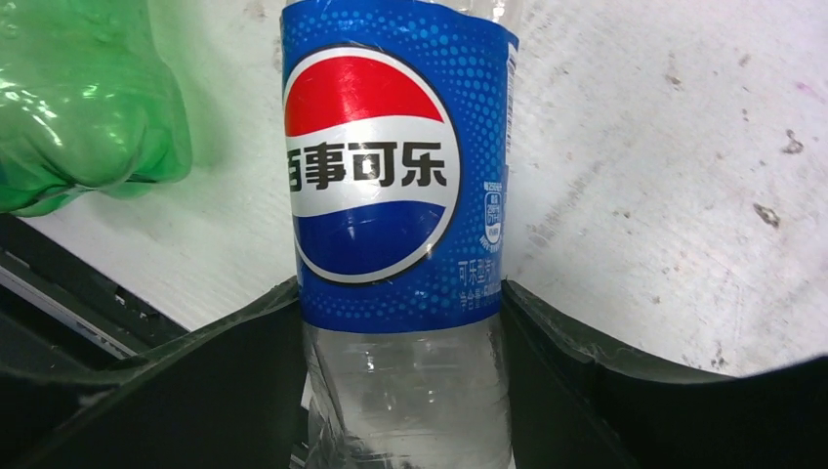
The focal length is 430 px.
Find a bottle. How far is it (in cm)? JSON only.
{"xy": [397, 77], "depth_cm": 9.4}
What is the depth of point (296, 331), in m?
0.118
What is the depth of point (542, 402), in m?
0.096
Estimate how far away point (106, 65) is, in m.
0.110
